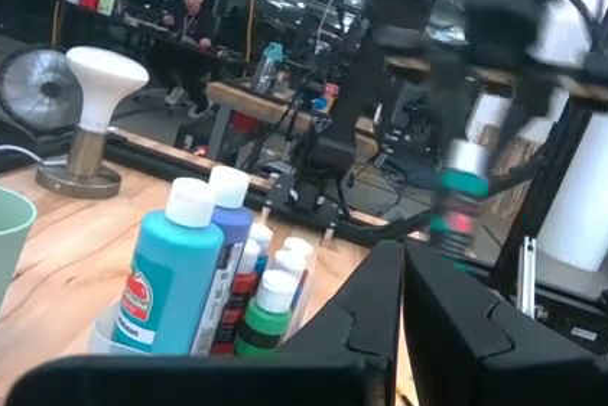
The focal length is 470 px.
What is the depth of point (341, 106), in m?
0.70
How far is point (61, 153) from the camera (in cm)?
64.8
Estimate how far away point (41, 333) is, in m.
0.35
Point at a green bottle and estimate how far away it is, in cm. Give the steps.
Location: (266, 322)
Opposite edges: (247, 308), (288, 323)
Size in the image = √((288 - 247)² + (323 - 308)²) = 44 px
True size ≈ 3.4 cm
Distance from the camera = focal length × true size / size in the image = 470 × 3.4 / 44 = 36.3 cm
